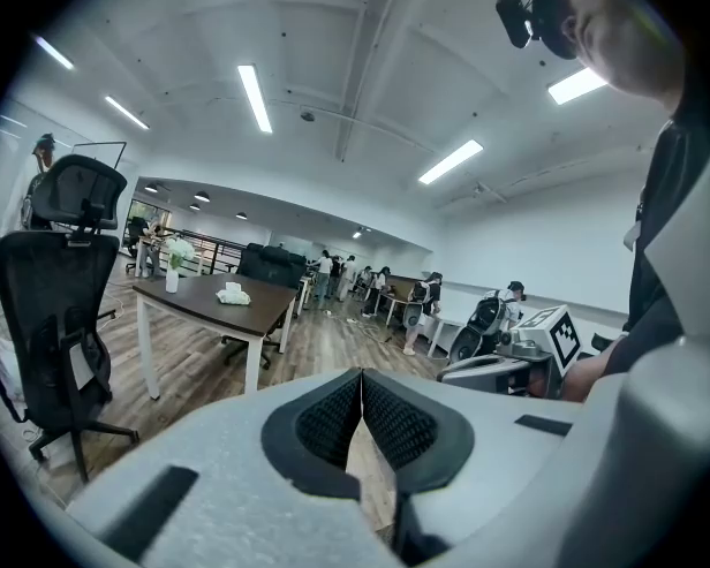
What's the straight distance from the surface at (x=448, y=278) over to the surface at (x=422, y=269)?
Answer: A straight line from the surface at (x=448, y=278) to the surface at (x=422, y=269) would be 92 centimeters long.
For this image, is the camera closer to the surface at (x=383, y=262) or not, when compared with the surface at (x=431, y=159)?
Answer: No
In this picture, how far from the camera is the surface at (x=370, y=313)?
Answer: The picture puts the surface at (x=370, y=313) at a depth of 485 centimeters.
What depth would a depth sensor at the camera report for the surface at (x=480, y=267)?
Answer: Seen from the camera, the surface at (x=480, y=267) lies at a depth of 270 centimeters.
